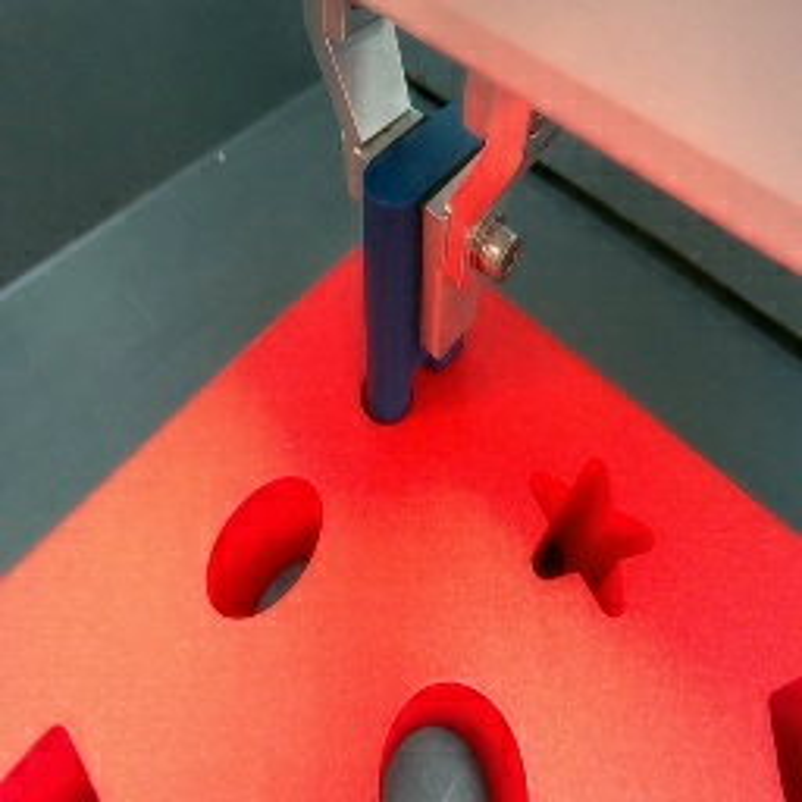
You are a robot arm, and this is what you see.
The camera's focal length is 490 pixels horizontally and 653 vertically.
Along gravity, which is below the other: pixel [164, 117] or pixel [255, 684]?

pixel [164, 117]

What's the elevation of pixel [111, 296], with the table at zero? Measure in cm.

0.0

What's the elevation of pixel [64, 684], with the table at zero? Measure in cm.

4.9

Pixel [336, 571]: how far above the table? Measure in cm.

4.9

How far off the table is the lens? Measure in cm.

18.4

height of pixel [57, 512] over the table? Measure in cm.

0.0

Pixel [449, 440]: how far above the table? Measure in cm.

4.9

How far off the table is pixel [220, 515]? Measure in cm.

4.9

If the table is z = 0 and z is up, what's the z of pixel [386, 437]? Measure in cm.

4.9

